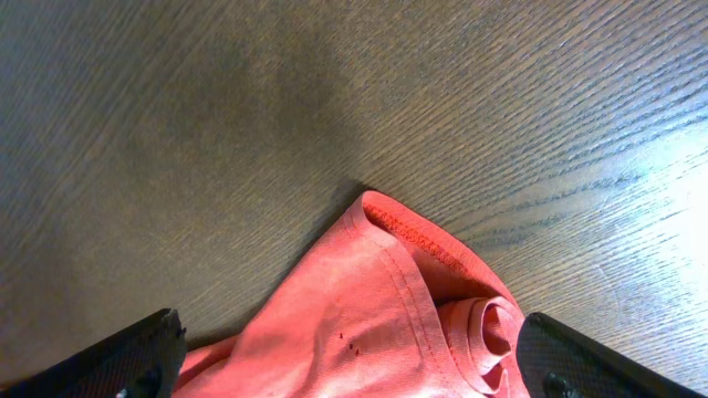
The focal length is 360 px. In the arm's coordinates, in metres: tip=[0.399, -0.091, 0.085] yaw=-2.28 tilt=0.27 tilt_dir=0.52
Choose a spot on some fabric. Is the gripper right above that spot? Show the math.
Fabric: pixel (389, 320)
Going straight down, the gripper lands at: (396, 212)
Error right in the image: about 0.002 m
Error up in the image: about -0.054 m
Image right, in the arm's axes = (cos(yaw), sin(yaw)) = (cos(-2.28), sin(-2.28)) = (-0.651, -0.759)
Image up, in the arm's axes = (-sin(yaw), cos(yaw)) = (0.759, -0.651)
Move = error right * image right + error up * image up = 0.002 * (-0.651, -0.759) + (-0.054) * (0.759, -0.651) = (-0.042, 0.034) m
Target = tip + move = (0.399, -0.091) + (-0.042, 0.034) = (0.357, -0.057) m
Length of the move = sqrt((-0.042)^2 + 0.034^2) = 0.054 m
Lined up (within 0.02 m)? 0.054 >= 0.02, so no
